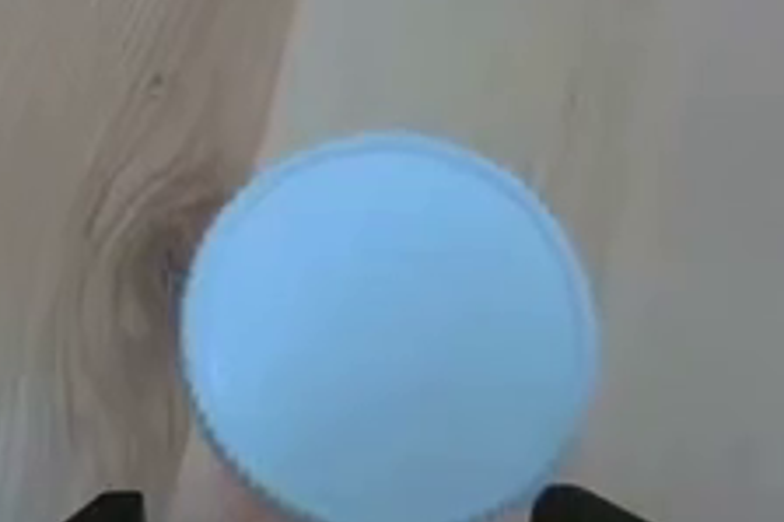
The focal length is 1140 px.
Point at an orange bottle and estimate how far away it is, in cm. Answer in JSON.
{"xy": [390, 341], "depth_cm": 7.0}
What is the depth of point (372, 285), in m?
0.070
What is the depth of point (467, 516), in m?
0.069
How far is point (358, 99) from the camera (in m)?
0.143
